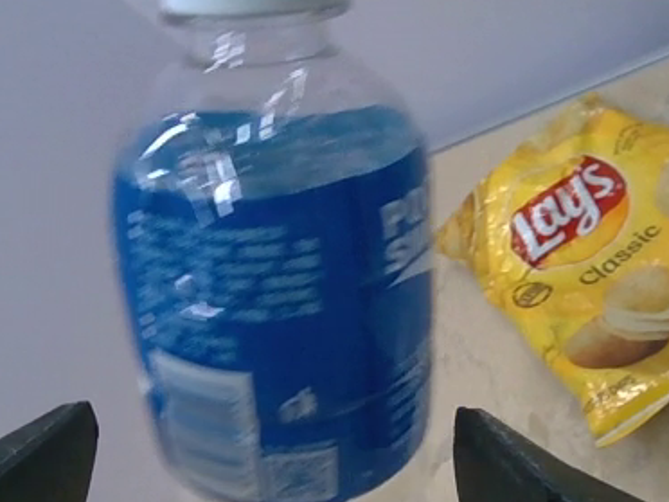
In this photo, of the surface at (x=0, y=274) and the surface at (x=322, y=204), the one closer to the camera is the surface at (x=322, y=204).
In this photo, of the surface at (x=90, y=207) and the surface at (x=209, y=152), the one closer to the camera is the surface at (x=209, y=152).
In this photo, of the surface at (x=517, y=137) and the surface at (x=204, y=22), the one closer to the camera is the surface at (x=204, y=22).
